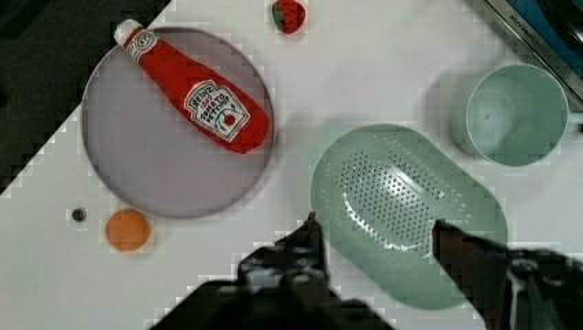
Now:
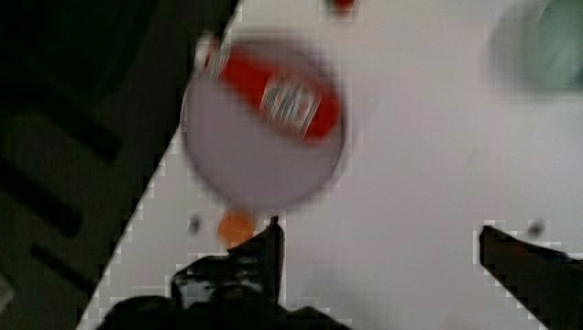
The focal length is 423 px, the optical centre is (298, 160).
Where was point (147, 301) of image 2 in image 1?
on the gripper
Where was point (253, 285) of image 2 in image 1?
on the gripper
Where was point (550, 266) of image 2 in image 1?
on the gripper
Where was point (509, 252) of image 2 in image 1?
on the gripper
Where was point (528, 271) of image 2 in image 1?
on the gripper
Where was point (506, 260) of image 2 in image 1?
on the gripper
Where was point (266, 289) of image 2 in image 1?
on the gripper
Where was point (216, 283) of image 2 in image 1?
on the gripper
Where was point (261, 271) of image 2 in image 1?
on the gripper
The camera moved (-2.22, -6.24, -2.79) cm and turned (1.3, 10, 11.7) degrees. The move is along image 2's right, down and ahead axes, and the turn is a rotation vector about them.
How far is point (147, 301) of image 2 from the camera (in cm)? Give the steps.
Match in image 1: it moves with the camera, so can't triangulate
Depth by eye ≈ 9.8 cm
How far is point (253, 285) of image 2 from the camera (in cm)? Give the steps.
Match in image 1: it moves with the camera, so can't triangulate
Depth by eye ≈ 10.7 cm
